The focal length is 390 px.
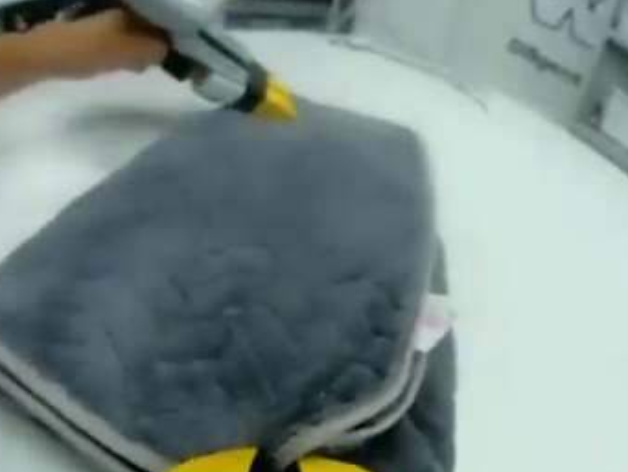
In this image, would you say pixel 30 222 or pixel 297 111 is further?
pixel 297 111

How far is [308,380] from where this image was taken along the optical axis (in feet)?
0.379

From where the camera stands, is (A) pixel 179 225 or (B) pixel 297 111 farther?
(B) pixel 297 111

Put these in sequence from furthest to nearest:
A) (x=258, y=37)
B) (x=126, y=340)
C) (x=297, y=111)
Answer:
1. (x=258, y=37)
2. (x=297, y=111)
3. (x=126, y=340)

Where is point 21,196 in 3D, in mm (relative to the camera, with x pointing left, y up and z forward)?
(183, 30, 197)

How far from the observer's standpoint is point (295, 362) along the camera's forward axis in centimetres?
12.1

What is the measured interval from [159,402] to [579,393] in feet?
0.700

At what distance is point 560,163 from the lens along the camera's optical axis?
1.823 ft

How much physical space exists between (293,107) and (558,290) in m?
0.256

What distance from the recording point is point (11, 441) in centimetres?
9.1

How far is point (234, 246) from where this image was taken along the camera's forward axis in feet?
0.546

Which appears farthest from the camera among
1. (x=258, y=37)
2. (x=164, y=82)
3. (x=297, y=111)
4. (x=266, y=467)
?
(x=258, y=37)

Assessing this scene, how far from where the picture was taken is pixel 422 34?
2376 mm

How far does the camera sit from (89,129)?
0.924 ft

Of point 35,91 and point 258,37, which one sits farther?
point 258,37

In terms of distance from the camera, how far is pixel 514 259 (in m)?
0.261

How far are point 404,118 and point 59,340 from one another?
17.38 inches

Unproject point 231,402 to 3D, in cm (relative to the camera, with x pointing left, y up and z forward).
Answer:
(2.4, -4.9, 10.6)

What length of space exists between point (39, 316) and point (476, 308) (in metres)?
0.211

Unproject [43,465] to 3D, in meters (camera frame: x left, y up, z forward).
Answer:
(0.088, -0.075, 0.090)

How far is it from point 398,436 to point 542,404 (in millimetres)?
106

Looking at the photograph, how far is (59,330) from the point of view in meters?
0.108

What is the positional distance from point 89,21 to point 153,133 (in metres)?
0.110
